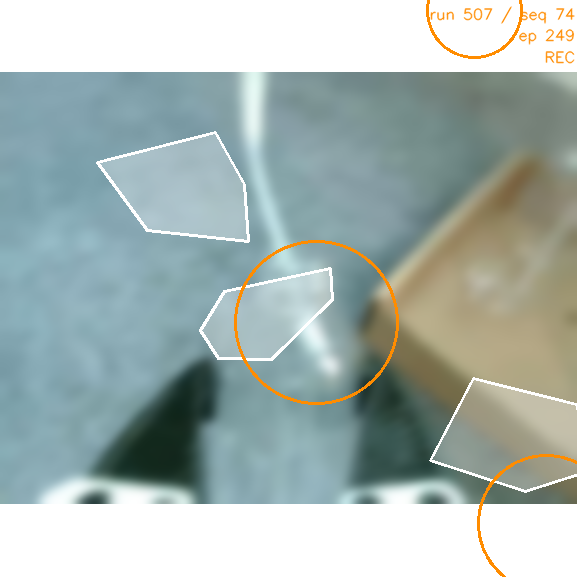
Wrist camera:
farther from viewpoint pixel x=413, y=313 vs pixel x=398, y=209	Pixel x=398, y=209
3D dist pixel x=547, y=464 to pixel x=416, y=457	12.8 cm
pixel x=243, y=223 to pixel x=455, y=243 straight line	13.5 cm
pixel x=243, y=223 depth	26.4 cm
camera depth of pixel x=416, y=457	8.4 cm
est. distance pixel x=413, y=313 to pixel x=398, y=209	8.2 cm
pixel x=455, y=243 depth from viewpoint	25.4 cm
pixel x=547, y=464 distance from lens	17.3 cm
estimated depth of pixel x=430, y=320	22.8 cm
